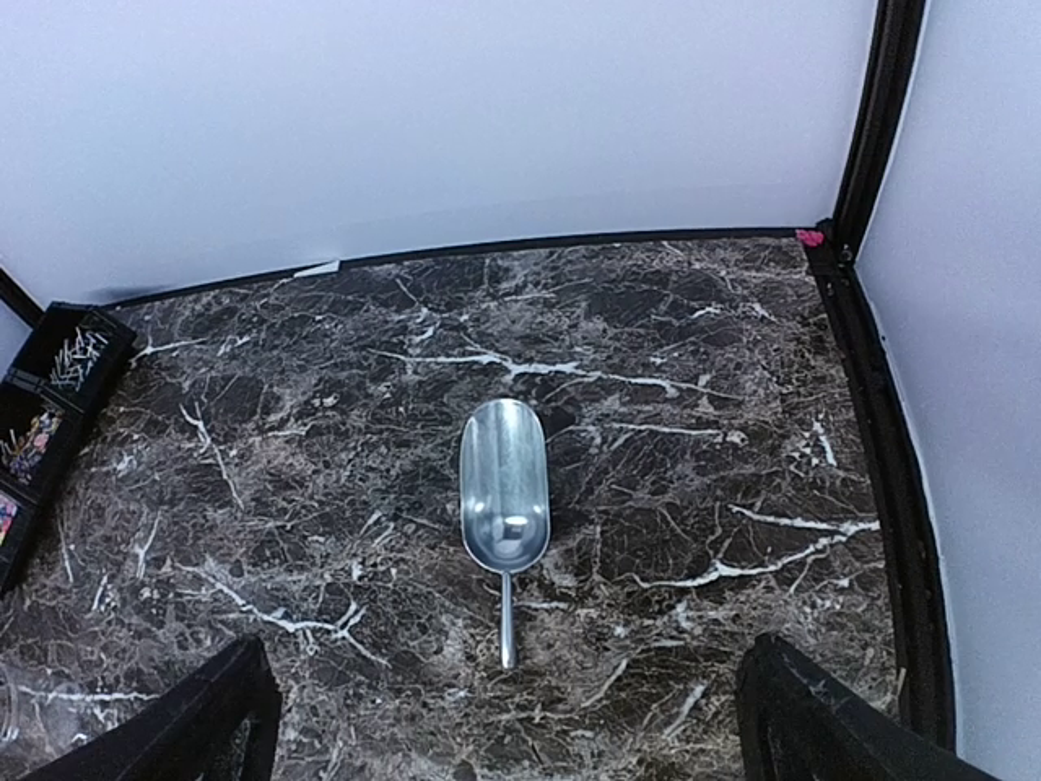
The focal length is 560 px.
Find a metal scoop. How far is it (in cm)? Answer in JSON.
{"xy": [506, 488], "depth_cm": 35.5}
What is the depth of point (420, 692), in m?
0.339
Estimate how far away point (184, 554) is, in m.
0.432
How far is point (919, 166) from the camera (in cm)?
35.2
